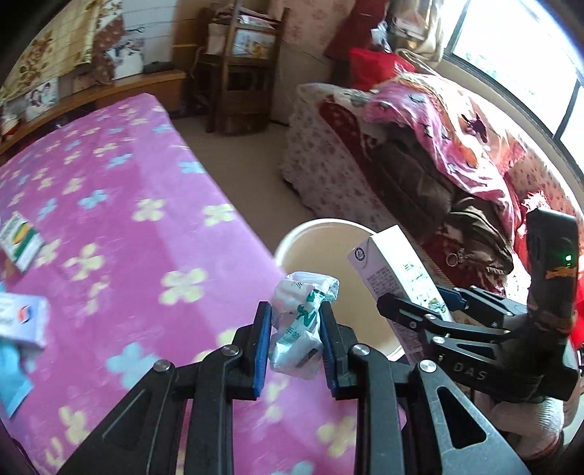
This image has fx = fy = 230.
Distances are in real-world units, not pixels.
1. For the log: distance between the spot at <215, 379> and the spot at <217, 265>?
0.143 m.
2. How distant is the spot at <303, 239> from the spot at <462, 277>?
0.444 m.
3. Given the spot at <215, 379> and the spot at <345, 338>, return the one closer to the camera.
The spot at <215, 379>.
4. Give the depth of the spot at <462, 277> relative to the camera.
0.458 m.
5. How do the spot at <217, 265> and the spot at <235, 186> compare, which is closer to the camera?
The spot at <217, 265>.
